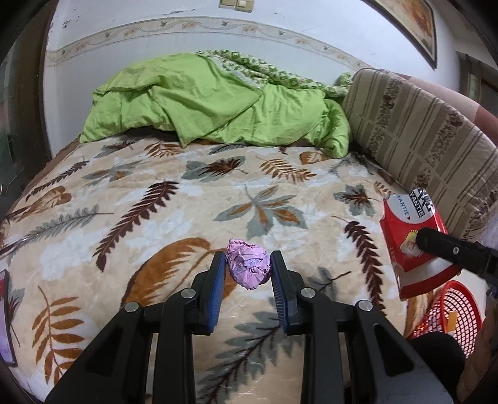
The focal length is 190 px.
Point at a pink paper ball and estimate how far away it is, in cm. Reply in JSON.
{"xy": [248, 268], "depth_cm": 10.0}
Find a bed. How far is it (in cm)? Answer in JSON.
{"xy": [156, 198], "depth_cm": 32.0}
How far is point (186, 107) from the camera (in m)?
0.510
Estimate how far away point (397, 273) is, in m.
0.115
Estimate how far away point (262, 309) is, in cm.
18.5
